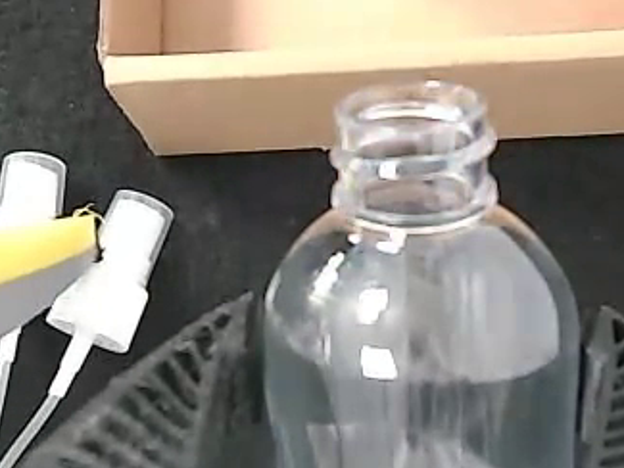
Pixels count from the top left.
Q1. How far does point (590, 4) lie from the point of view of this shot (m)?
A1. 0.28 m.

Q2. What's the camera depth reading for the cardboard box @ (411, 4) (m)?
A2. 0.28 m.

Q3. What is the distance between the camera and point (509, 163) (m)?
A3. 0.26 m.

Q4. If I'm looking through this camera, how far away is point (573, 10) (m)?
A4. 0.28 m.

